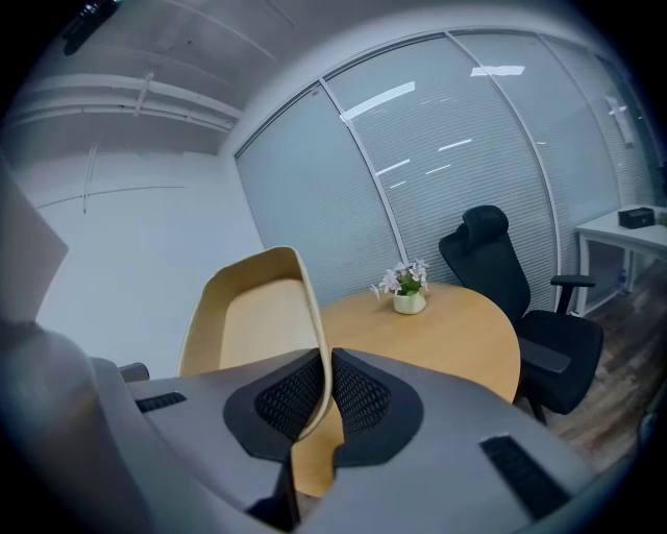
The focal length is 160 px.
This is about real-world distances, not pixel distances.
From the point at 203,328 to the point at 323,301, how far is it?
43.63 inches

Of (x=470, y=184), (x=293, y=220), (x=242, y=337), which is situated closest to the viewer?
(x=242, y=337)

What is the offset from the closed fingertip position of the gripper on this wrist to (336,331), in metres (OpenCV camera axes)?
(0.015, 0.212, 0.534)

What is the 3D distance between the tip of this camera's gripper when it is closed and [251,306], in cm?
10.0

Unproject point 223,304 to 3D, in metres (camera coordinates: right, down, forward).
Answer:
(-0.126, 0.040, 0.156)

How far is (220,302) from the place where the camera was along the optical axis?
0.502 feet

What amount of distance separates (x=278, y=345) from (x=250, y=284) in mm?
78

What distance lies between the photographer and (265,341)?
0.459ft

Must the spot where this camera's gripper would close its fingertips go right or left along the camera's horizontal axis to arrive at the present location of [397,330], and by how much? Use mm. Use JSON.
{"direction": "right", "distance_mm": 221}

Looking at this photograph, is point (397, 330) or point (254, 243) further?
point (254, 243)

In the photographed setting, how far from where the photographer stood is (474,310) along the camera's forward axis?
0.398 metres

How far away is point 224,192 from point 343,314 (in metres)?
1.530

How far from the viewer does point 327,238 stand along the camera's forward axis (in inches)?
42.16

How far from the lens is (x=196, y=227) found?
0.979 meters

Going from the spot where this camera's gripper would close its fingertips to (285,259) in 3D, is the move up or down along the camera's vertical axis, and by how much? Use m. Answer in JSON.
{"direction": "up", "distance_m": 0.063}

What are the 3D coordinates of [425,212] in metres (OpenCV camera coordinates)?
(0.525, -0.324, 0.799)

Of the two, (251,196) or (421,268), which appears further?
(251,196)

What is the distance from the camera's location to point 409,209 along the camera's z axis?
0.832 metres

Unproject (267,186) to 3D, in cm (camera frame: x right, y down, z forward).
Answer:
(-54.1, -67.0, 113.5)

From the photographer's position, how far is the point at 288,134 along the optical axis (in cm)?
95.5

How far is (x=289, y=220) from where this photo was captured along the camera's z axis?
1144 mm

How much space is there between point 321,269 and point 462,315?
2.978 feet

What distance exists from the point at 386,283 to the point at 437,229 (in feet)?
1.729

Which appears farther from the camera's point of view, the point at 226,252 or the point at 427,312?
the point at 226,252

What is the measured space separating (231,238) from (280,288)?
1360 mm

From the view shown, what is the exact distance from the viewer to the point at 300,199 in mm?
1067

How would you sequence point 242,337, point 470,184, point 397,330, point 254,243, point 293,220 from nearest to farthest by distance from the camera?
1. point 242,337
2. point 397,330
3. point 470,184
4. point 293,220
5. point 254,243
